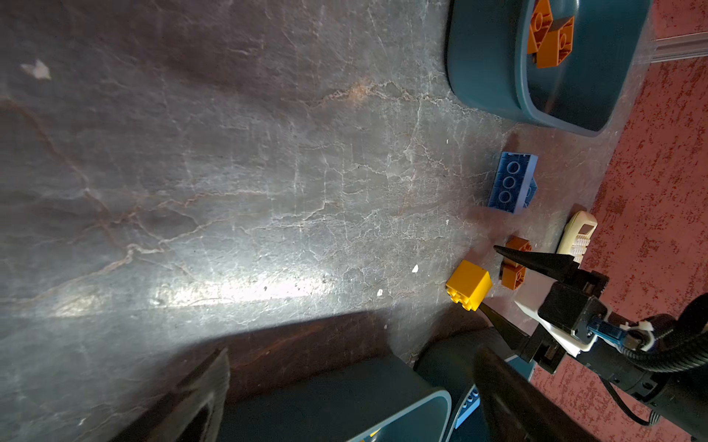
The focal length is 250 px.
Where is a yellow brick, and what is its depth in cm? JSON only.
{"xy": [468, 284], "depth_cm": 29.4}
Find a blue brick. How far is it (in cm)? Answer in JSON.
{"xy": [517, 164], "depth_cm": 28.4}
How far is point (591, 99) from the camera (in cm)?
29.0
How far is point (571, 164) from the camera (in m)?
0.440
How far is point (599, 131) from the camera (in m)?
0.266
